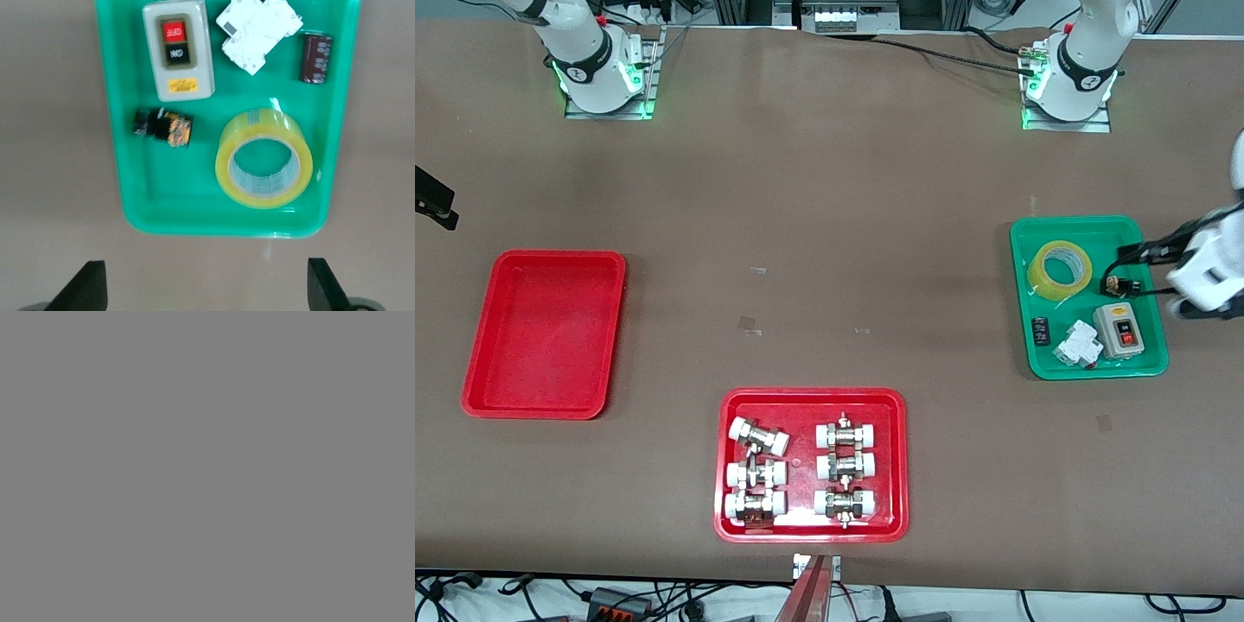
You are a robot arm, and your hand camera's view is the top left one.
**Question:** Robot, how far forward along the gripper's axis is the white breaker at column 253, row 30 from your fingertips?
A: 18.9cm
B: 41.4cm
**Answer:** A

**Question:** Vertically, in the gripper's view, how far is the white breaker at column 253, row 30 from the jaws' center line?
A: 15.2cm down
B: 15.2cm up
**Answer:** B

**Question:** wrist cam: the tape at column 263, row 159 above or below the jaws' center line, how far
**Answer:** 0.9cm up

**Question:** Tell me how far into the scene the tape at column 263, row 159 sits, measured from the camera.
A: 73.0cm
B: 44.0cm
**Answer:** B

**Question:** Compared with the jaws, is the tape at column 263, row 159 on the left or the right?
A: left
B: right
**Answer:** B

